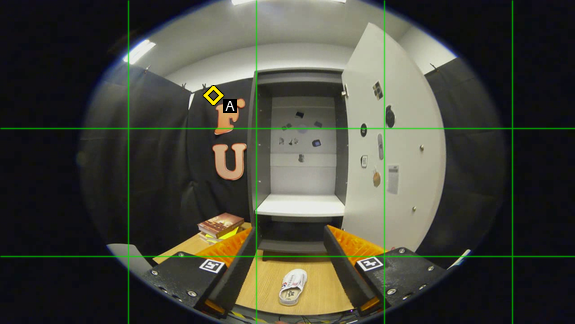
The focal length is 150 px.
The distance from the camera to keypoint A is 66.0 cm.
